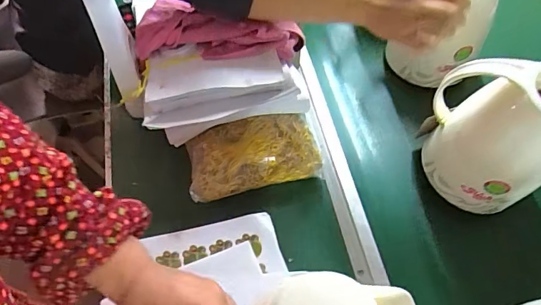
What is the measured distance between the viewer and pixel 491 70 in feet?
1.678

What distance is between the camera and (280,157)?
0.607 meters

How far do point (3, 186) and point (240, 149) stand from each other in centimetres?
31.5

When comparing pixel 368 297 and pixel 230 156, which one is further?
pixel 230 156

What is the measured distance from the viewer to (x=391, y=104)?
74.5 cm

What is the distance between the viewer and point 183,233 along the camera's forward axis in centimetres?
60.1

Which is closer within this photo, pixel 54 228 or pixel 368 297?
pixel 54 228

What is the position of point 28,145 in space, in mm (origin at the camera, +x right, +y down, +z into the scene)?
(-197, -6, 349)

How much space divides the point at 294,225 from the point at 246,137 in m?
0.148

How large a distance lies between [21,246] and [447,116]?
20.28 inches

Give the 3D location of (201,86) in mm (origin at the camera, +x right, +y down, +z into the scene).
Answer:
(-88, -84, 554)

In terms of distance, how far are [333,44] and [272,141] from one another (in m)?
0.299

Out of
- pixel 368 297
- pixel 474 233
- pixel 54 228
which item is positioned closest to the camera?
pixel 54 228

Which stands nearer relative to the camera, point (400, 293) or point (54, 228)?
point (54, 228)

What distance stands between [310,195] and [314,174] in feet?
0.103

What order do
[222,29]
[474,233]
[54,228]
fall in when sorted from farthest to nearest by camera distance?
[474,233], [222,29], [54,228]

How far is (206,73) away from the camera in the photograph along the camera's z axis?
57.2 centimetres

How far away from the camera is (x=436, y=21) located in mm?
505

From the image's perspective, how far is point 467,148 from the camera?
1.840 feet

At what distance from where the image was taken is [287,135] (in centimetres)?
60.2

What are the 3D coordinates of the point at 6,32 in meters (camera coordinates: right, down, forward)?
(-0.678, -0.308, 1.100)

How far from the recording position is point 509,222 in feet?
2.046

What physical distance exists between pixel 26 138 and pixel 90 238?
98mm
